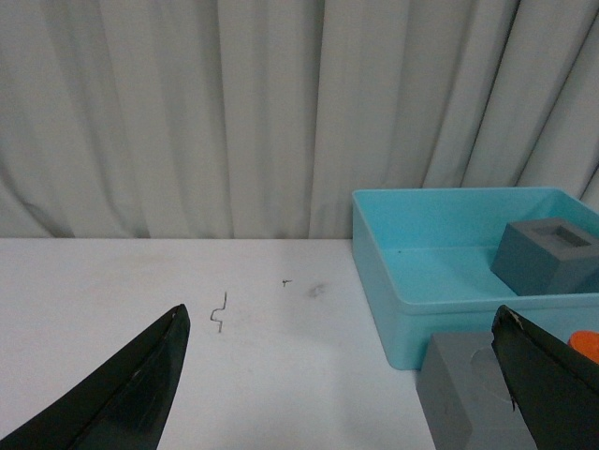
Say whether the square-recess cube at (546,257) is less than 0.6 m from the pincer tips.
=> yes
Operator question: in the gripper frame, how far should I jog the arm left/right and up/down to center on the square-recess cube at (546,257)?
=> right: 0.287 m, down: 0.180 m
